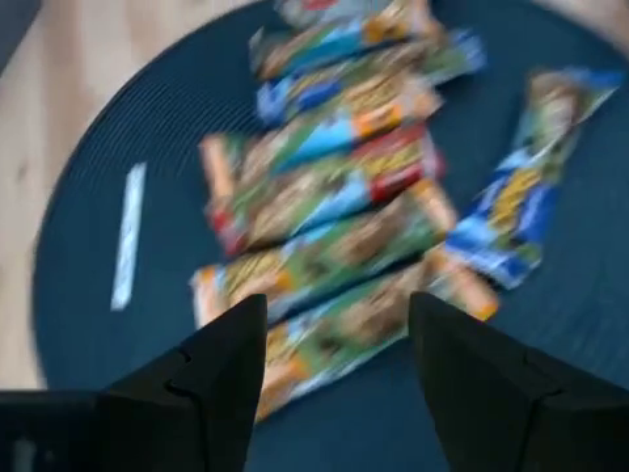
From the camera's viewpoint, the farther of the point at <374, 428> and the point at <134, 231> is the point at <134, 231>.
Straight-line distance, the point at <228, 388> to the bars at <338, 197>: 16.0 centimeters.
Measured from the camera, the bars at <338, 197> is 22.1 centimeters away.
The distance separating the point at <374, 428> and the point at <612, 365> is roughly 10.3 centimeters.
